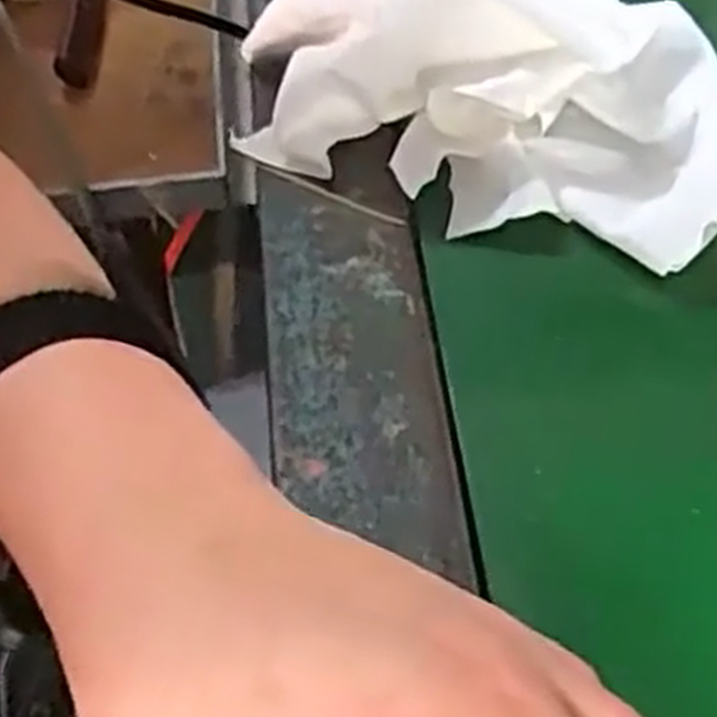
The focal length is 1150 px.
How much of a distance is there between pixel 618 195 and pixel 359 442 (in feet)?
0.43

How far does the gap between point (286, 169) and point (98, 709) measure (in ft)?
0.76

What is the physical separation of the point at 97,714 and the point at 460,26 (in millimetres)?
266

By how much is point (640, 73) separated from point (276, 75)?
0.13 metres

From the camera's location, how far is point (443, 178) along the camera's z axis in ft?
1.31

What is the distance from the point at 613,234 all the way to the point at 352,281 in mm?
84

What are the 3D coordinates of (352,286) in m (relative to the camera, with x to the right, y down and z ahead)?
(-0.002, -0.022, 0.357)

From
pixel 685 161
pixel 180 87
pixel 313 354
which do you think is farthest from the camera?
pixel 180 87

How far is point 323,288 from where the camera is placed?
0.36 meters

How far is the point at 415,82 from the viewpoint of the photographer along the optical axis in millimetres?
395

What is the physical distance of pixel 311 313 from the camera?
35.2cm

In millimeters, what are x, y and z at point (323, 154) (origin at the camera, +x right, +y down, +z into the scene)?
(-12, -69, 392)

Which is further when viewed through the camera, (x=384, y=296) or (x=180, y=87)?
(x=180, y=87)

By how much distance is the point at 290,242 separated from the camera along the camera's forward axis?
0.37 meters

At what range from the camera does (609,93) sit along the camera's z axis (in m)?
0.41

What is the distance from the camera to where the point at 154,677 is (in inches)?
7.66

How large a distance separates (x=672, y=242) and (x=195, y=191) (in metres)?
0.26

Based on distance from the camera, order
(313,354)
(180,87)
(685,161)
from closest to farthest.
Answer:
(313,354)
(685,161)
(180,87)

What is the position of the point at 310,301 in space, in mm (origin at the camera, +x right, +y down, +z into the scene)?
(-15, -18, 356)

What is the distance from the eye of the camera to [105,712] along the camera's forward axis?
19.9 cm

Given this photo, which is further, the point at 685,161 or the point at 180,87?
the point at 180,87

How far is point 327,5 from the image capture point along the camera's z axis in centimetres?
39.3
